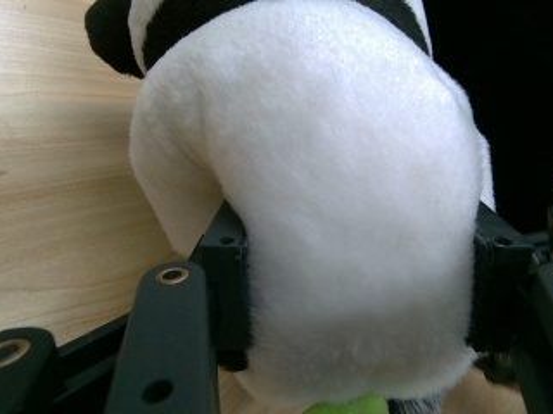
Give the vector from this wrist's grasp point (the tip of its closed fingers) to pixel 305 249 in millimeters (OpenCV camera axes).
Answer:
(-14, 7, -33)

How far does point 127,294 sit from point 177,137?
12.3cm

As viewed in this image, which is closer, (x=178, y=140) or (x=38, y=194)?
(x=178, y=140)

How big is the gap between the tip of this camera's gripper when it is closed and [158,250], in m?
0.133

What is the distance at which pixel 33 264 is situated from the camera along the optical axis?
0.175 meters

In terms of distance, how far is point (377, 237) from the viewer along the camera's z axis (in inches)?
2.96

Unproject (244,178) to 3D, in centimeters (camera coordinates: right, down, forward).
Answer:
(-0.7, -0.6, 8.1)

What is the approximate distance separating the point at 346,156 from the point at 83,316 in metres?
0.151

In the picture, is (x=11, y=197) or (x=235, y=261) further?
(x=11, y=197)

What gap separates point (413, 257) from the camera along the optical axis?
0.075 m

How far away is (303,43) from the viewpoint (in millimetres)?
80

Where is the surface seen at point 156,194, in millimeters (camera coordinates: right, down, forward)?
(-34, -4, 109)

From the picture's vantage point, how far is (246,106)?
81mm

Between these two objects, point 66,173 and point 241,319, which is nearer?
point 241,319

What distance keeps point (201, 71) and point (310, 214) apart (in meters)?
0.041

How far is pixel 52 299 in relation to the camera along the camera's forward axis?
0.561 feet

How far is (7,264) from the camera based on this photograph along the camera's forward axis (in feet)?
0.557

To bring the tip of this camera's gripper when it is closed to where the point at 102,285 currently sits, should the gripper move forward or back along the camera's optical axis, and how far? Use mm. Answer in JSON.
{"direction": "forward", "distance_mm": 75}

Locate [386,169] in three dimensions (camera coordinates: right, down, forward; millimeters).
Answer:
(22, -8, 75)

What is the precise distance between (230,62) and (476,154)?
0.058m

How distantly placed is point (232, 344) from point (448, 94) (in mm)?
72

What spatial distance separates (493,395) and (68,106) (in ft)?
1.237

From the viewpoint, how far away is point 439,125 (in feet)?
0.247

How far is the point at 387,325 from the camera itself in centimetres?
7.7

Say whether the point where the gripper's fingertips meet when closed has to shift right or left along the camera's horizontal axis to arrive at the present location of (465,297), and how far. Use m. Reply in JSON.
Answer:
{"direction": "right", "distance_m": 0.021}
